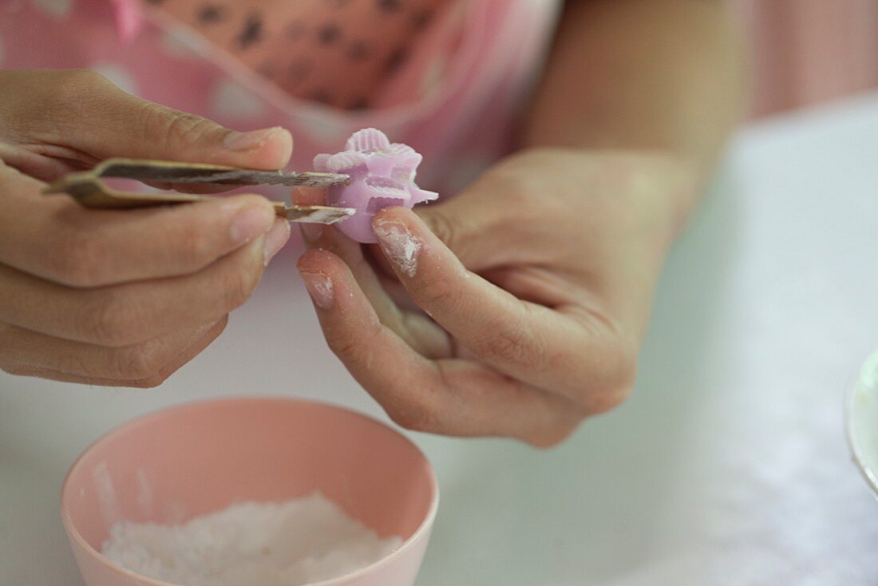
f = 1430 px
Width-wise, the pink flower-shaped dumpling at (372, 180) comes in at 3.2 cm.
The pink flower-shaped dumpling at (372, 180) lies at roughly 43.5 cm from the camera.
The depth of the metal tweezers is 37.4 cm.
